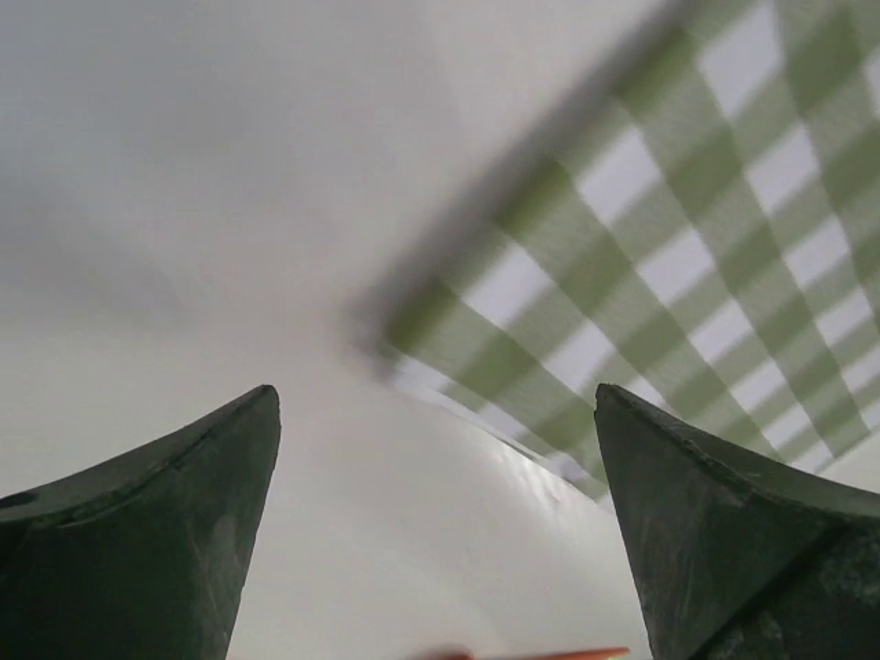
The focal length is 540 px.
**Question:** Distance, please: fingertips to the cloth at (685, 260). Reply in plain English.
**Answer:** From the end effector fingertips to the cloth it is 0.115 m.

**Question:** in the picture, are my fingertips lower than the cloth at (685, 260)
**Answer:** Yes.

